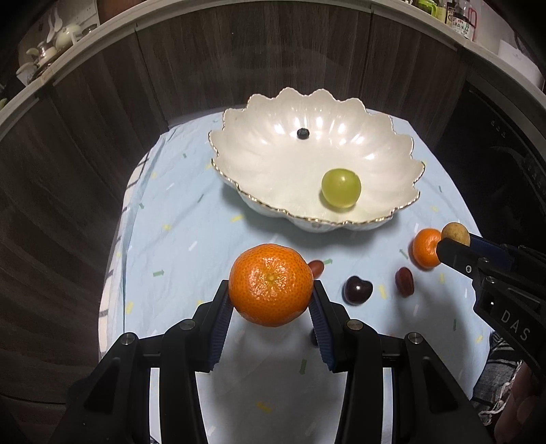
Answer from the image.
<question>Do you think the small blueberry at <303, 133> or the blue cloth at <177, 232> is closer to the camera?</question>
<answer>The blue cloth is nearer.</answer>
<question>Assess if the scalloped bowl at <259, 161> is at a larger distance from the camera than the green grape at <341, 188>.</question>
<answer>Yes.</answer>
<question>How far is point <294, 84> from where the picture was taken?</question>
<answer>About 475mm from the camera.</answer>
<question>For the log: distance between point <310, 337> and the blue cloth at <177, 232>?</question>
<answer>I'd say 196mm.</answer>
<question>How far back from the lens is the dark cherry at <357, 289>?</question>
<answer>Estimated at 186mm.</answer>
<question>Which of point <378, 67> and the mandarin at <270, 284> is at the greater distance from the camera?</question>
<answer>Point <378, 67> is the more distant one.</answer>
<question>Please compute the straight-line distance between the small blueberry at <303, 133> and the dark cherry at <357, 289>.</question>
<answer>About 258mm apart.</answer>
